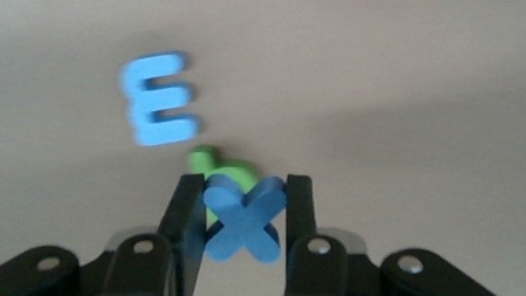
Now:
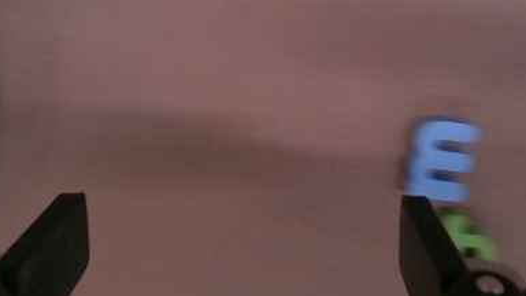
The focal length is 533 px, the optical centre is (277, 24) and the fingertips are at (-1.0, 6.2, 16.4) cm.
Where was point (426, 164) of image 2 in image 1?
[144, 108]
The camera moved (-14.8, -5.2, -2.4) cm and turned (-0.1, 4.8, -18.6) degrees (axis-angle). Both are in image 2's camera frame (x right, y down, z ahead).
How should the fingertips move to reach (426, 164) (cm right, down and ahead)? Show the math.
Same point in image 1: (144, 108)
Lens distortion: small
With the camera's turn undone = (144, 108) rotated by (0.1, -4.8, 18.6) degrees = (76, 54)
Disparity in x = 76 - 426 = -350 px
Pixels from centre = 76 - 277 = -201 px
Depth = (focal length * move right - pixels from centre * move ahead) / disparity = (533 * (-14.8) - (-201) * (-2.4)) / (-350) = (-7888.4 - 482.4) / (-350) = -8370.8 / (-350) = 23.9 cm
Right of the camera = (x - centre x) * depth / focal length = (426 - 277) * 23.9 / 533 = 6.7 cm
Down from the camera = (y - centre y) * depth / focal length = (164 - 24) * 23.9 / 533 = 6.3 cm
From the fingertips = (right, down, depth) - fingertips = (6.7, 6.3, 23.9) - (-1.0, 6.2, 16.4) = (7.7, 0.1, 7.5) cm
Between the fingers? no
